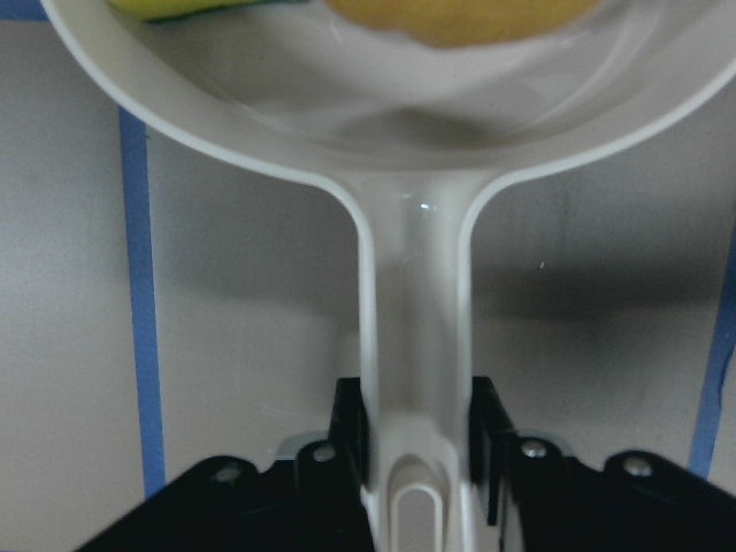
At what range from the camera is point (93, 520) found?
0.790ft

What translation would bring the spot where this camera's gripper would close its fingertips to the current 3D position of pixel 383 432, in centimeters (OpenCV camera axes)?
(-1.0, 0.4, -1.4)

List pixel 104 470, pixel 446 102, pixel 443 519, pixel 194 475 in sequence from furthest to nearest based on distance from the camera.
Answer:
pixel 104 470, pixel 446 102, pixel 443 519, pixel 194 475

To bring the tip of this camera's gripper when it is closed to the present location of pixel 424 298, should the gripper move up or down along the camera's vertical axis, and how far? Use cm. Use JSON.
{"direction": "up", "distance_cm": 3.2}

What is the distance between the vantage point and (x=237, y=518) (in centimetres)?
9.9

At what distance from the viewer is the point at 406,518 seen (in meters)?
0.21

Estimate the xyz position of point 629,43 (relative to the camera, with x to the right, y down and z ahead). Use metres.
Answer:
(0.086, -0.079, 0.183)

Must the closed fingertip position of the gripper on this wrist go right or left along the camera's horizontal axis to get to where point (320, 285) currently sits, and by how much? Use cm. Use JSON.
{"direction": "left", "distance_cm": 3.4}

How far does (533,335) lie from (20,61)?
0.22 metres

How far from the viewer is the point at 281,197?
207mm

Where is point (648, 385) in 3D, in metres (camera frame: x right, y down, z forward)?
(0.112, 0.046, 0.223)

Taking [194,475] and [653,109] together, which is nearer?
[194,475]

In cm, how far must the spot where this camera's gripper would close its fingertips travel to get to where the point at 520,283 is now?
7.9

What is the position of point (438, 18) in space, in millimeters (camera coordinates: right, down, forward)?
(20, -82, 173)

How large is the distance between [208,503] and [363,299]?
6.4 centimetres

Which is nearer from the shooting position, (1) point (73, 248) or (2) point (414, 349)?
(2) point (414, 349)

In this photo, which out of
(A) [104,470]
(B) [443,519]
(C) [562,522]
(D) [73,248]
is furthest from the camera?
(A) [104,470]

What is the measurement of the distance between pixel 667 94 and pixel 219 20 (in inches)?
5.61

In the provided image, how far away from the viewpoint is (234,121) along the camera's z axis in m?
0.18

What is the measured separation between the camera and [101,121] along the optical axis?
20.3 centimetres

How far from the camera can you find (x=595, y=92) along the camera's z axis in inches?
7.33

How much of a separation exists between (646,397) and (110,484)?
0.769ft

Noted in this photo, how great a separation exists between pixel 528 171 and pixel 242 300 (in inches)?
5.07

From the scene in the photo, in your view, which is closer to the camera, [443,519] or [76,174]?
[443,519]

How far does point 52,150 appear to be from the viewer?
0.673 ft

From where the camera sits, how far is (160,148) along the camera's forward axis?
0.672 ft

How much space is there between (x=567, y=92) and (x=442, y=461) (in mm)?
132
